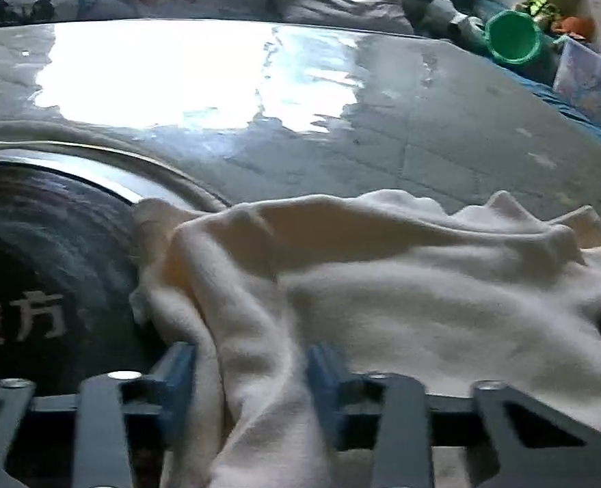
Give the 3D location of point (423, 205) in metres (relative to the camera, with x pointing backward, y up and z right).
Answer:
(-0.247, 0.019, 0.061)

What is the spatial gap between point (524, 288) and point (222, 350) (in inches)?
5.53

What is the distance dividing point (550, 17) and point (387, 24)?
83.8 centimetres

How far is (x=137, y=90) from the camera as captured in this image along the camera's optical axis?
12.58 inches

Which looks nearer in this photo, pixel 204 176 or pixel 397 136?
pixel 204 176

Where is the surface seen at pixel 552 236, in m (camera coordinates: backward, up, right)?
(-0.243, 0.003, 0.132)

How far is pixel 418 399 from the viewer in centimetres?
10.1

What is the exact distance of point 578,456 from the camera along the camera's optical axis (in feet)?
0.22

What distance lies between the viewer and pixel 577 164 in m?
0.43

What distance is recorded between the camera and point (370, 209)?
21.8 centimetres

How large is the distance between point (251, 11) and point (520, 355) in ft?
5.78

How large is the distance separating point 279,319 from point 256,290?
0.051 ft

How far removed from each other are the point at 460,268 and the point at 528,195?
0.541 ft

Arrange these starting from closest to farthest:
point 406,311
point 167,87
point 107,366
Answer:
point 107,366 → point 406,311 → point 167,87

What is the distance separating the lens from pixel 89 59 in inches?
13.57

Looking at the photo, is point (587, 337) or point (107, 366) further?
point (587, 337)

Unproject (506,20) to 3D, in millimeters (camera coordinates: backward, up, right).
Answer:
(-1947, 963, 919)

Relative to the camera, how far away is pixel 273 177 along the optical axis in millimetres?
273

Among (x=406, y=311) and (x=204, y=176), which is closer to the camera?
(x=406, y=311)

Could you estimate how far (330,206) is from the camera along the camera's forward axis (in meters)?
0.21

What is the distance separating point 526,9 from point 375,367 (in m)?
2.44

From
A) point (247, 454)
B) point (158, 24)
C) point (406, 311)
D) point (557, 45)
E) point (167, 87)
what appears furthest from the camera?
point (557, 45)

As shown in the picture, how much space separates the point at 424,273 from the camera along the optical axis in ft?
0.67
